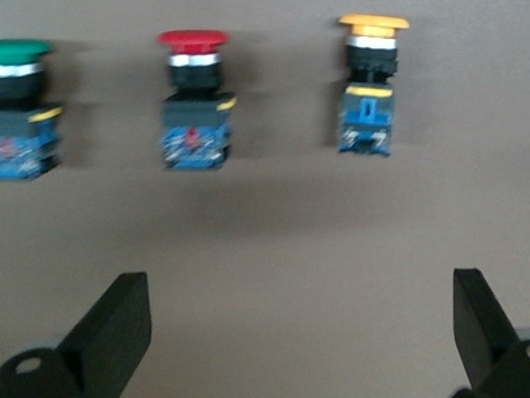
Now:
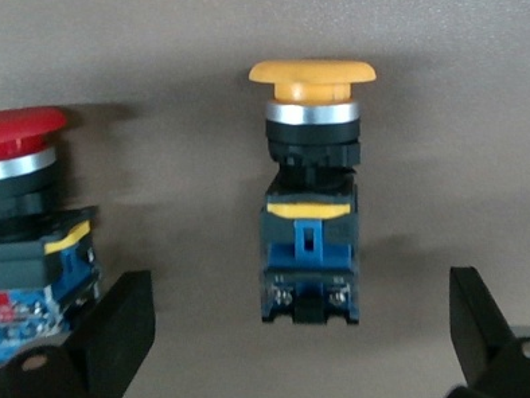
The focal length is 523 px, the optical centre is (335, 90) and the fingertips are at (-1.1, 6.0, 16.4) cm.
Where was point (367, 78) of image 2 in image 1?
[404, 26]
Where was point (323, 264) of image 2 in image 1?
[374, 123]
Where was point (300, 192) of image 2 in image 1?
[366, 83]
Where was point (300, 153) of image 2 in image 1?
[367, 63]
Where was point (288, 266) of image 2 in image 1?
[355, 123]
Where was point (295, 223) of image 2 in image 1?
[362, 99]
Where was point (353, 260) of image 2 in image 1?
[390, 123]
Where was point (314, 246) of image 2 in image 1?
[370, 113]
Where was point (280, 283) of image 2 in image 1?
[350, 131]
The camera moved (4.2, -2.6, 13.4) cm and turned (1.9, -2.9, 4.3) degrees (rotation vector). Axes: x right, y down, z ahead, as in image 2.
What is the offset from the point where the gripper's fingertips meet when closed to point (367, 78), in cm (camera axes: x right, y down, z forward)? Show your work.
Same point in image 1: (404, 26)
Lens distortion: small
Without the rotation = (404, 26) rotated by (-1.9, 2.9, -4.3) degrees = (426, 37)
Shift in x = 426 - 367 = 59 px
Pixels from centre = 426 - 335 = 91 px
Depth = (focal length * move right - pixels from centre * move ahead) / shift = (523 * 4.2 - 91 * 13.4) / 59 = (2196.6 - 1219.4) / 59 = 977.2 / 59 = 16.6 cm
Right of the camera = (x - centre x) * depth / focal length = (367 - 335) * 16.6 / 523 = 1.0 cm
Down from the camera = (y - centre y) * depth / focal length = (78 - 90) * 16.6 / 523 = -0.4 cm
From the fingertips = (right, down, depth) - fingertips = (1.0, -0.4, 16.6) - (-1.1, 6.0, 16.4) = (2.1, -6.4, 0.2) cm
If I closed now, would that point be between the fingertips? no
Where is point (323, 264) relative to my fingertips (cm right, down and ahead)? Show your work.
Same point in image 1: (374, 123)
Lens distortion: small
Without the rotation = (374, 123) rotated by (-1.9, 2.9, -4.3) degrees = (404, 137)
Shift in y = 137 - 264 = -127 px
Pixels from centre = 137 - 90 = 47 px
Depth = (focal length * move down - pixels from centre * move ahead) / shift = (523 * (-2.6) - 47 * 13.4) / (-127) = (-1359.8 - 629.8) / (-127) = -1989.6 / (-127) = 15.7 cm
Right of the camera = (x - centre x) * depth / focal length = (323 - 335) * 15.7 / 523 = -0.4 cm
Down from the camera = (y - centre y) * depth / focal length = (264 - 90) * 15.7 / 523 = 5.2 cm
From the fingertips = (right, down, depth) - fingertips = (-0.4, 5.2, 15.7) - (-1.1, 6.0, 16.4) = (0.7, -0.8, -0.7) cm
If I closed now, would that point be between the fingertips? yes
